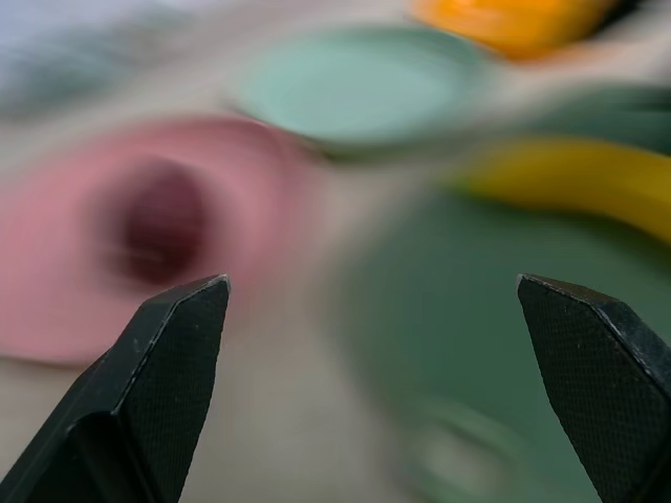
**Tell me how far into the scene the spot at column 425, row 451 sits, measured from the camera.**
5.8 inches.

**Tell me how far into the scene the spot at column 202, row 309 sits, measured from the camera.**
3.3 inches.

**Tell me how far into the scene the spot at column 359, row 446 sits, measured from the camera.**
6.0 inches.

**Tell me how far into the scene the spot at column 255, row 133 sits, measured from the camera.**
11.3 inches.

**Tell me how far into the scene the spot at column 495, row 468 sits, measured from the camera.**
5.5 inches.

